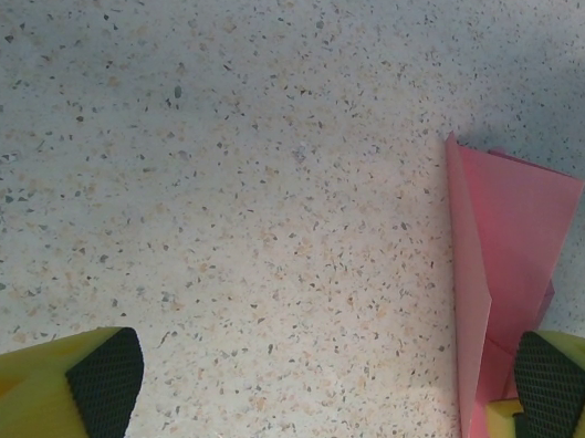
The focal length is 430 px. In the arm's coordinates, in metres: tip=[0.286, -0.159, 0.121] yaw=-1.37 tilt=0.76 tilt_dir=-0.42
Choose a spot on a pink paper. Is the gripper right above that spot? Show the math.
Pink paper: at (512, 207)
Where the gripper would land: (208, 297)
Offset right in the image ≈ 0.181 m
Offset up in the image ≈ 0.047 m
Image right, in the arm's axes = (cos(yaw), sin(yaw)) = (cos(-1.37), sin(-1.37)) = (0.199, -0.980)
Image up, in the arm's axes = (-sin(yaw), cos(yaw)) = (0.980, 0.199)
Move = offset right * image right + offset up * image up = 0.181 * (0.199, -0.980) + 0.047 * (0.980, 0.199) = (0.082, -0.168) m
Goal = tip + move = (0.286, -0.159) + (0.082, -0.168) = (0.368, -0.327) m
Distance to move = sqrt(0.082^2 + (-0.168)^2) = 0.187 m
Lined up (within 0.02 m)? 0.187 >= 0.02, so no
